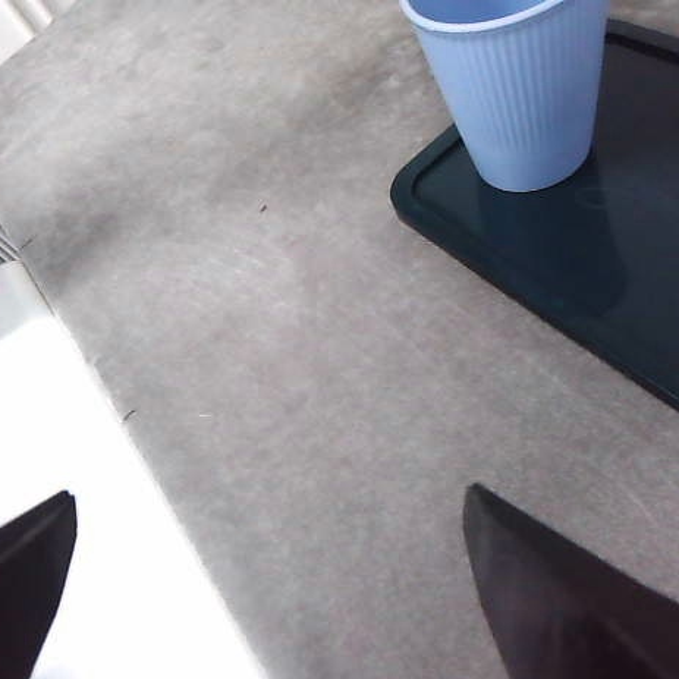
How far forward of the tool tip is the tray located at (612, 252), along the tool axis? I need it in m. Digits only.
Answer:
0.195
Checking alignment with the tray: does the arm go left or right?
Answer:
right
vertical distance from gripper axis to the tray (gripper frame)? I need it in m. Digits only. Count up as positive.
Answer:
0.004
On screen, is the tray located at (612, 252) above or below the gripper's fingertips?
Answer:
above
